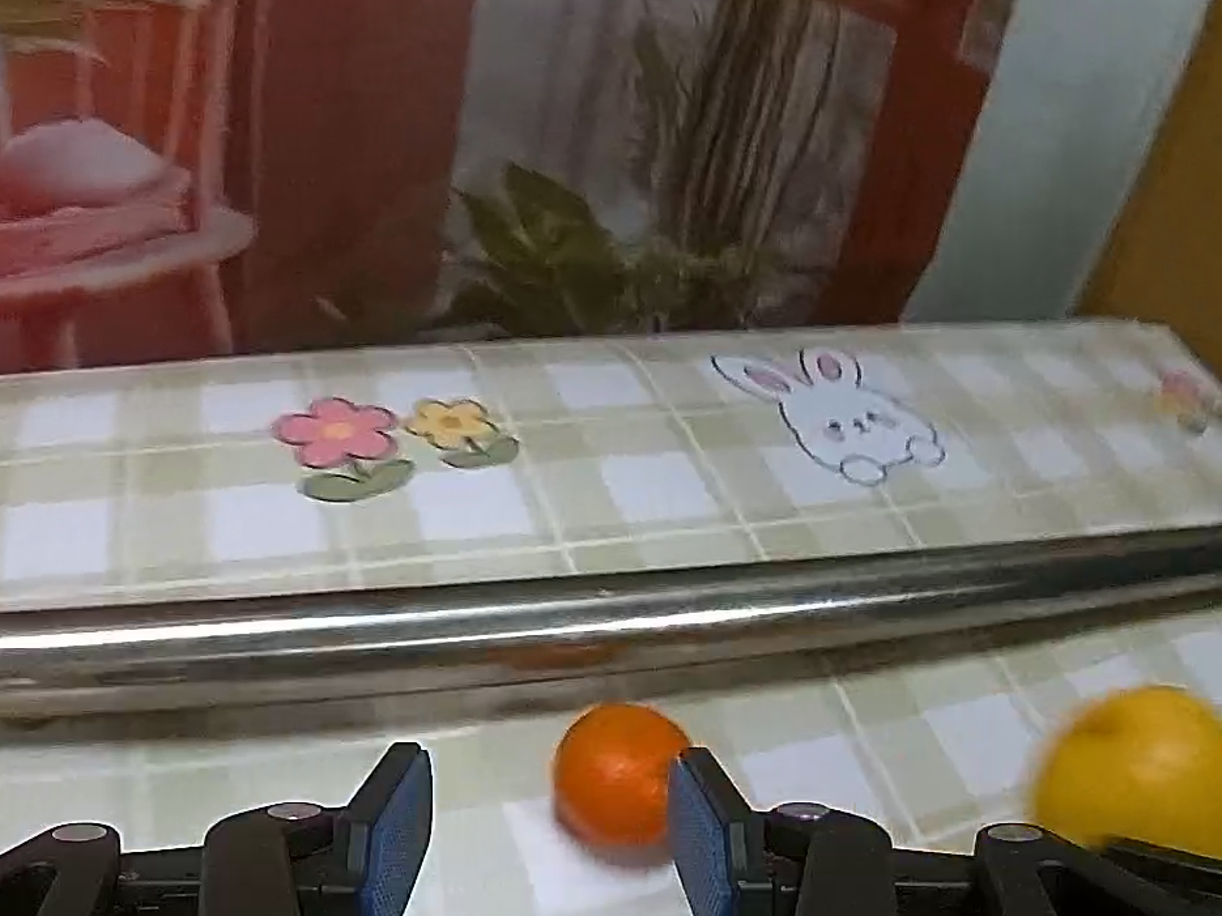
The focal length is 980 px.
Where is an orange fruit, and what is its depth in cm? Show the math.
Pixel: (617, 752)
Opposite edges: (596, 844), (634, 704)
Size in pixels = sqrt((634 - 596)^2 + (844 - 704)^2) = 145 px
Real size ≈ 3.5 cm
Distance from the camera = focal length * real size / size in pixels = 980 * 3.5 / 145 = 23.7 cm
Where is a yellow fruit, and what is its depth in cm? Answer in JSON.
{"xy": [1148, 763], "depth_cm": 16.7}
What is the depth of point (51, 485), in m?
0.288
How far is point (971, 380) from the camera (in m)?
0.431
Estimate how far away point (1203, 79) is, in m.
0.447
